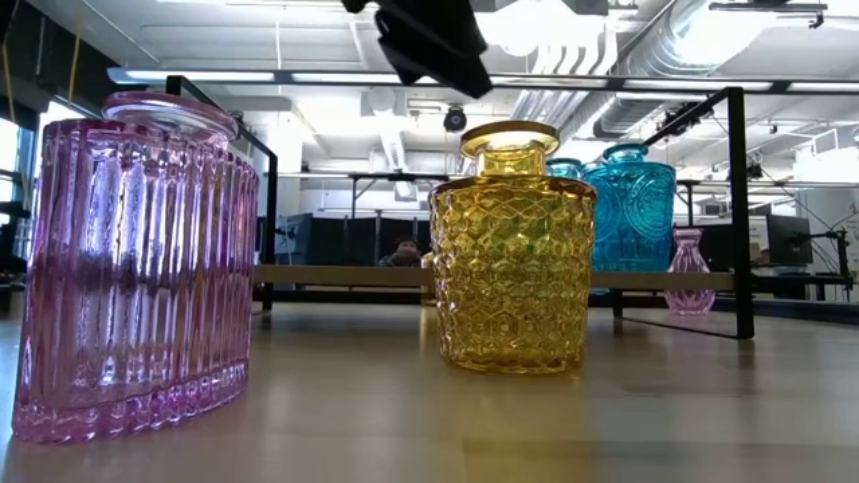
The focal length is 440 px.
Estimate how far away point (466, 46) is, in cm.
19.0
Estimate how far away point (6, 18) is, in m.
0.372
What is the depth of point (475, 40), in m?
0.189
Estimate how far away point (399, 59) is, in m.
0.257
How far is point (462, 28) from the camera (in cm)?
19.0
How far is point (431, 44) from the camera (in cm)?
23.8
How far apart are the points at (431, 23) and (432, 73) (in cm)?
4.9
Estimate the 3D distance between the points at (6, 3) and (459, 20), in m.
0.426
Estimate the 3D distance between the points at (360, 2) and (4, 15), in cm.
34.5
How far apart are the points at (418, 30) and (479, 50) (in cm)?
3.1
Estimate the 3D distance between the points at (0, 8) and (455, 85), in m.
0.414
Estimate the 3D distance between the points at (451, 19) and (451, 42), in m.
0.010
